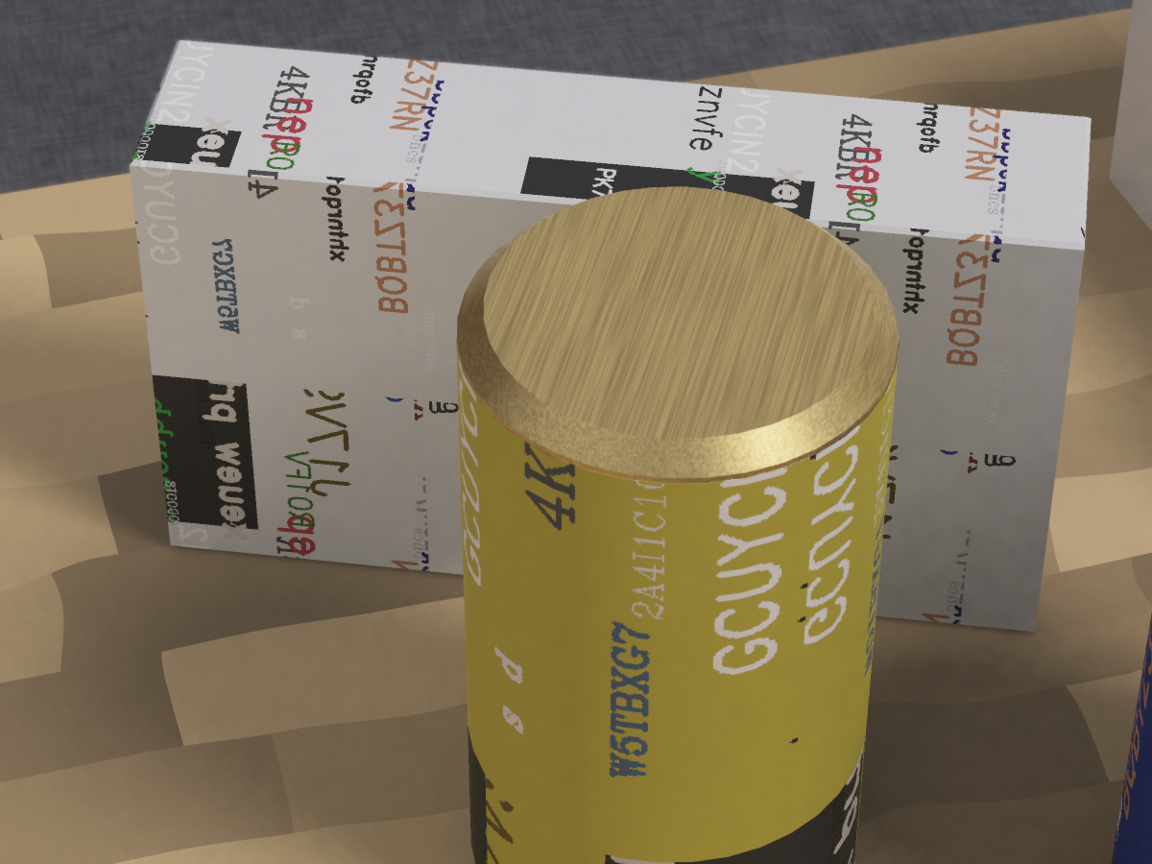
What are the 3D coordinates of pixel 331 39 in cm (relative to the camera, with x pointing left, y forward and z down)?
(14.9, 209.9, -23.9)

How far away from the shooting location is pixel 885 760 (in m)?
0.61

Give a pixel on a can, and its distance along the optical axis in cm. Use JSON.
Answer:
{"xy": [671, 532], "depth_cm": 49.7}

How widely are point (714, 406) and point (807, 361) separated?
1.7 cm

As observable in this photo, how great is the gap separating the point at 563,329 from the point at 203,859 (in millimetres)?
137

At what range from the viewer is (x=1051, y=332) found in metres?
0.58

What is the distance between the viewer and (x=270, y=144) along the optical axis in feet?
1.94

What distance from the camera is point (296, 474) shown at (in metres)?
0.63

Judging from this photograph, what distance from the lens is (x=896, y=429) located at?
0.60 meters

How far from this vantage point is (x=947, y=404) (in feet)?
1.96

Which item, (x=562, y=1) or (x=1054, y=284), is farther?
(x=562, y=1)

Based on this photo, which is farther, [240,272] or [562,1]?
[562,1]

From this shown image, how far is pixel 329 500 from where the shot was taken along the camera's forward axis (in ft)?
2.08

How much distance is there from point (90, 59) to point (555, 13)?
28.5 cm

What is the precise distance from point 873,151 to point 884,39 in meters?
1.53

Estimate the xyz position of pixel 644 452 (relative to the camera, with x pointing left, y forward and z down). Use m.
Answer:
(-0.010, 0.490, 0.003)

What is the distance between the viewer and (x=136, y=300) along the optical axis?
2.303 ft

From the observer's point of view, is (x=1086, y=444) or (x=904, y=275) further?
(x=1086, y=444)
